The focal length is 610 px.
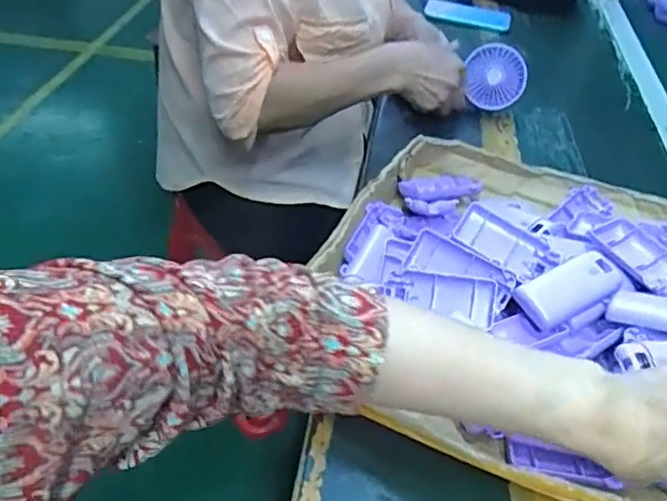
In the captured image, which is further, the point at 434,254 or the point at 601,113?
the point at 601,113

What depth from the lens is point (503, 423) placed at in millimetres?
341

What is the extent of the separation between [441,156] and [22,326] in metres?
0.583

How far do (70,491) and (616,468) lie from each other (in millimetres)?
296

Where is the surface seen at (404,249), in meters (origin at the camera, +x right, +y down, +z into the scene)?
(0.066, 0.000, 0.567)

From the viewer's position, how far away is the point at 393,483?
1.457 feet

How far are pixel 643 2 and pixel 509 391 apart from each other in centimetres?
143.6

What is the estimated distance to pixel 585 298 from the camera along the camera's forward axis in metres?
0.517

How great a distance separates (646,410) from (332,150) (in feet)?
2.530

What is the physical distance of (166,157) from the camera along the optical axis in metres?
1.063

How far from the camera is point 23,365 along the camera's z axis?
8.29 inches

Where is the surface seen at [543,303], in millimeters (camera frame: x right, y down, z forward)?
(179, 46, 514)

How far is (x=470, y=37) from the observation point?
1.186 meters

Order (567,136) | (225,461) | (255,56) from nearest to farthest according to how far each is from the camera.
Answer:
1. (255,56)
2. (567,136)
3. (225,461)

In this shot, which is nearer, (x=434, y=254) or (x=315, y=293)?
(x=315, y=293)

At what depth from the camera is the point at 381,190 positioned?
0.677 meters

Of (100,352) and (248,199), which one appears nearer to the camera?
(100,352)

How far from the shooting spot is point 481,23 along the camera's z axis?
1199 mm

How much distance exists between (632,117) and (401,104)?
1.219ft

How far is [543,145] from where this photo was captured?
0.875 m

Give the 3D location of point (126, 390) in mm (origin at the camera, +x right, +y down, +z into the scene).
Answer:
(-85, 58, 247)

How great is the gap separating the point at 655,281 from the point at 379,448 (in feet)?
0.921

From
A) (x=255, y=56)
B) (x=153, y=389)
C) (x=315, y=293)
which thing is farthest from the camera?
(x=255, y=56)
